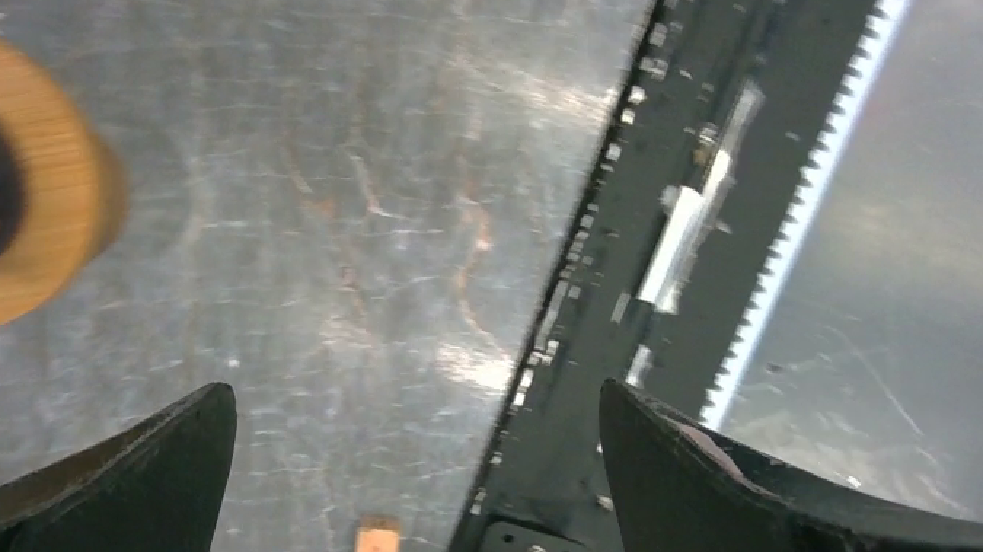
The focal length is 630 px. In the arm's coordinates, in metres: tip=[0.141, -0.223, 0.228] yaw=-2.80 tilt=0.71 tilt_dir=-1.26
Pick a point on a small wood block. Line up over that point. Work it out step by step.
Small wood block: pixel (379, 527)
Where the gripper would land: (407, 282)
Gap right in the image ≈ -0.018 m
Gap up in the image ≈ -0.150 m
Image right, in the arm's axes = (cos(yaw), sin(yaw)) = (cos(-2.80), sin(-2.80)) = (-0.942, -0.335)
Image up, in the arm's axes = (-sin(yaw), cos(yaw)) = (0.335, -0.942)
Move = gap right * image right + gap up * image up = -0.018 * (-0.942, -0.335) + (-0.150) * (0.335, -0.942) = (-0.033, 0.147) m
Goal = tip + move = (0.141, -0.223) + (-0.033, 0.147) = (0.108, -0.076) m
Length of the move = sqrt((-0.033)^2 + 0.147^2) = 0.151 m
Already lined up (within 0.02 m)? 0.151 >= 0.02, so no
